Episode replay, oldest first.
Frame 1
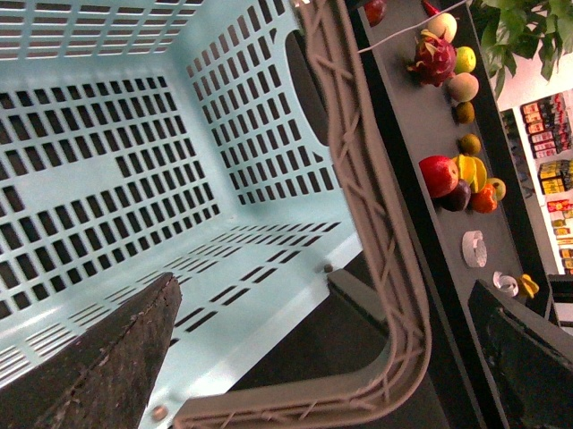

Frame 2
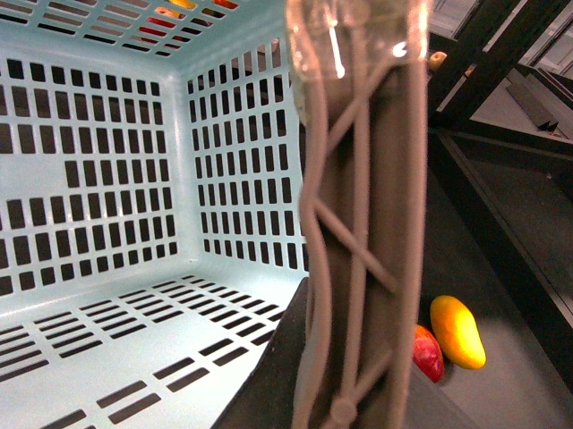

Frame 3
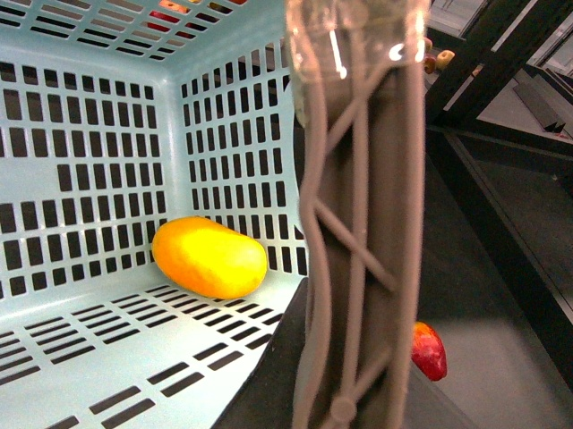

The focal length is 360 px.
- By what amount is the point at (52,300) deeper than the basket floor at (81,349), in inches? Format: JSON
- {"answer_in": 2.0}
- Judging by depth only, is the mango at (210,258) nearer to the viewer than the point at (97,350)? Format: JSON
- {"answer": false}
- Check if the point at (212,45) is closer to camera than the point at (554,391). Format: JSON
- {"answer": true}
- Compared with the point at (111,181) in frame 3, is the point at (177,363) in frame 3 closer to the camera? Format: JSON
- {"answer": true}
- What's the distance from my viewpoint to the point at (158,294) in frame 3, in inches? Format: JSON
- {"answer_in": 11.8}
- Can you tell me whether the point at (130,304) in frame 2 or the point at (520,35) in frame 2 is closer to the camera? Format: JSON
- {"answer": "point at (130,304) in frame 2"}
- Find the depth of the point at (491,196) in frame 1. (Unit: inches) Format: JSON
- {"answer_in": 39.9}
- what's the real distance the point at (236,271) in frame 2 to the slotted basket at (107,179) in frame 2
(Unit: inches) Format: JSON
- {"answer_in": 5.3}
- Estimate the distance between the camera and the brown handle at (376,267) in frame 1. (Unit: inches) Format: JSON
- {"answer_in": 4.4}
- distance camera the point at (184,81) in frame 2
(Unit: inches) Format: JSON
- {"answer_in": 12.9}
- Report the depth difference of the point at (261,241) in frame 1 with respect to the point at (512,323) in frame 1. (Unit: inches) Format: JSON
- {"answer_in": 10.6}
